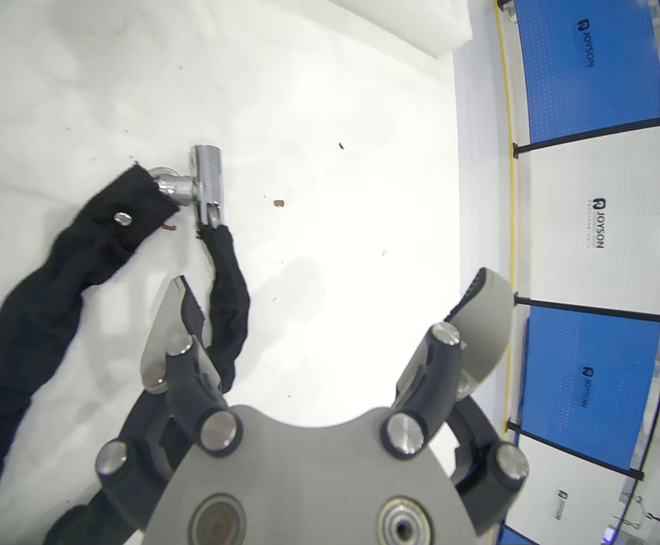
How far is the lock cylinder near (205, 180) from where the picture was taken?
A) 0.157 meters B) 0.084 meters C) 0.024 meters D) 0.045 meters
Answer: A
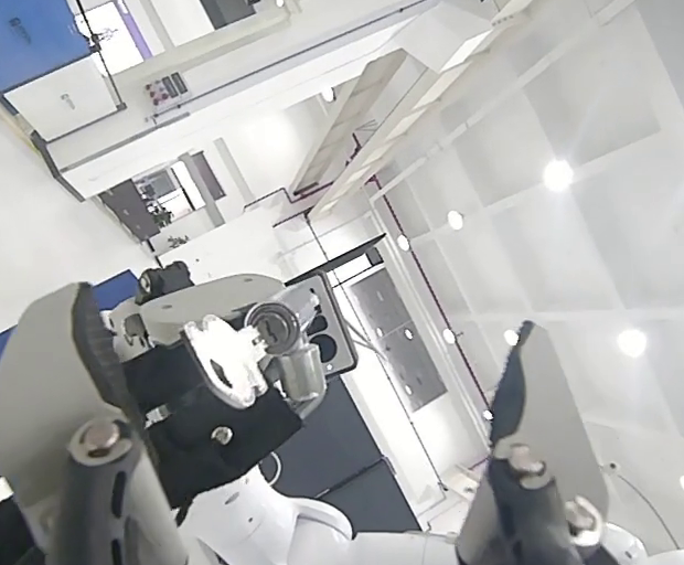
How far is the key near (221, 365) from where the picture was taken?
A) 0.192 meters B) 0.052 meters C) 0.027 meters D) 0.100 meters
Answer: A
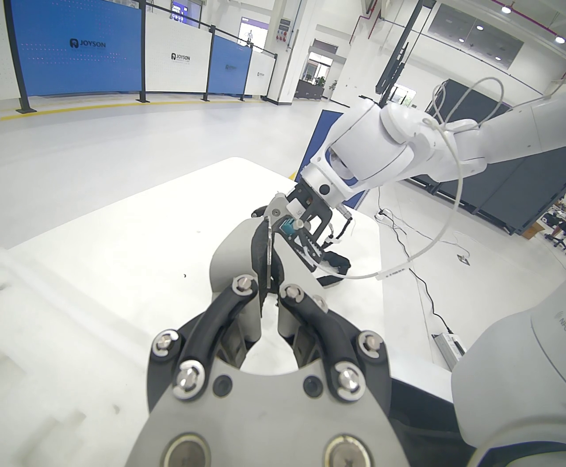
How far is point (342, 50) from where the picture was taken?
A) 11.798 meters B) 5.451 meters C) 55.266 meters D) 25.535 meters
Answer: B
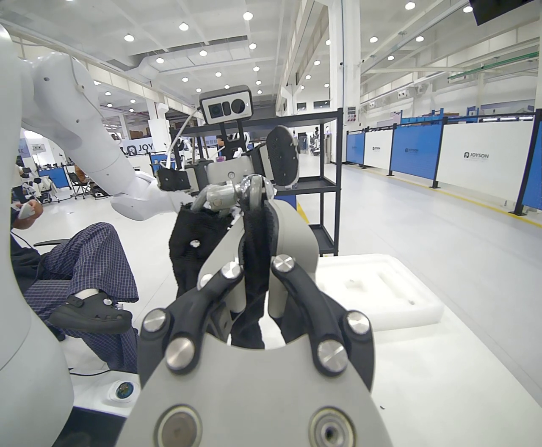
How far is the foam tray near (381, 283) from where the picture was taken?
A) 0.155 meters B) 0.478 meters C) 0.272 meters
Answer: B
